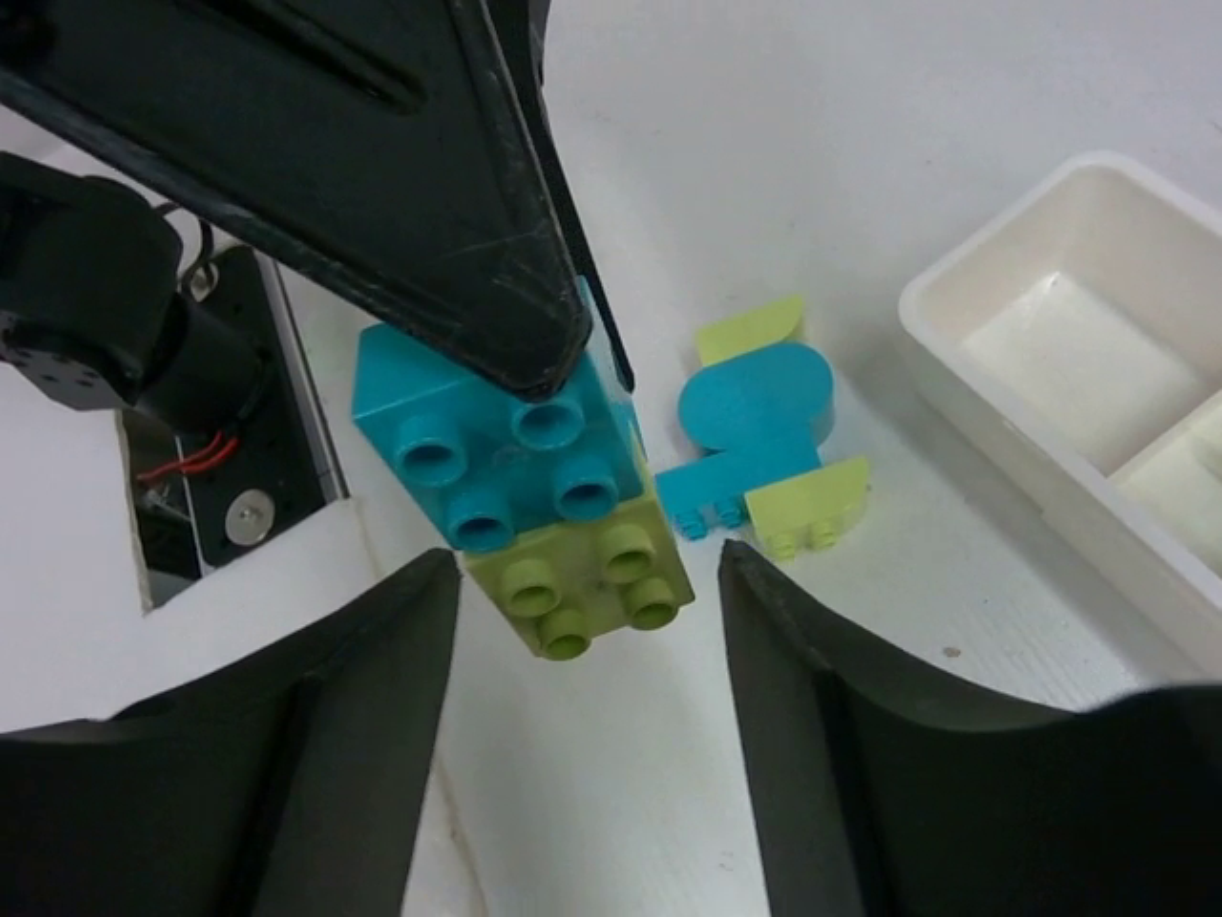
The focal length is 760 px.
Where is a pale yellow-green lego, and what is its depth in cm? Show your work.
Position in the image: (808, 511)
Endpoints: (755, 530), (866, 495)
Apparent size = sqrt((866 - 755)^2 + (530 - 495)^2) = 116 px
Actual size ≈ 4.2 cm
Depth = focal length * actual size / apparent size = 760 * 4.2 / 116 = 27.5 cm
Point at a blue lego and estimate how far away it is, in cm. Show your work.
Position in the image: (499, 467)
Endpoints: (360, 429), (632, 465)
Apparent size = sqrt((632 - 360)^2 + (465 - 429)^2) = 274 px
Actual size ≈ 3.8 cm
Depth = focal length * actual size / apparent size = 760 * 3.8 / 274 = 10.5 cm
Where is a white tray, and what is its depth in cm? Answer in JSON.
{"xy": [1062, 335], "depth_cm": 30.1}
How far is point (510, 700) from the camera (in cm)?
32.2
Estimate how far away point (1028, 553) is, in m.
0.282
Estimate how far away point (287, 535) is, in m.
0.382
